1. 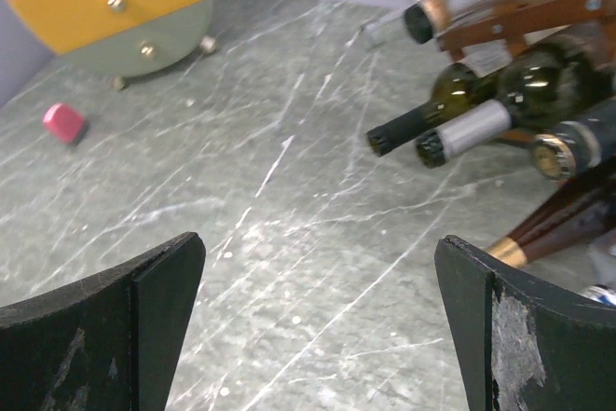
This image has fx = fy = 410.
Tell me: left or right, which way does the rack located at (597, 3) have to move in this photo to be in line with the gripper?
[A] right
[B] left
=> B
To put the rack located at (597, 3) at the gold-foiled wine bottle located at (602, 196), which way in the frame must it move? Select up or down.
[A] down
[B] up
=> A
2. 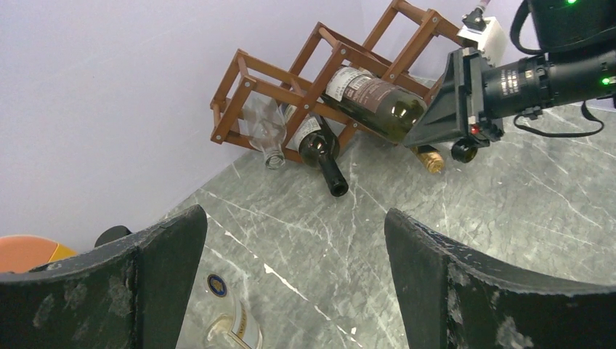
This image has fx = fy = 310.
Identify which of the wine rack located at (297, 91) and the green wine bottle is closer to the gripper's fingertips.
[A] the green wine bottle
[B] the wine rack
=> A
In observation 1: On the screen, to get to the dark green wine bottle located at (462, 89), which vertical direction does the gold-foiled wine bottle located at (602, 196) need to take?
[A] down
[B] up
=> B
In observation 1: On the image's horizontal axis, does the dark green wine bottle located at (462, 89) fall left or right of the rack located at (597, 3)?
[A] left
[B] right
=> A
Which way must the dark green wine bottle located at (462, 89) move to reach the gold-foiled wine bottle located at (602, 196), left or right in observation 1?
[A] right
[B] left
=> A
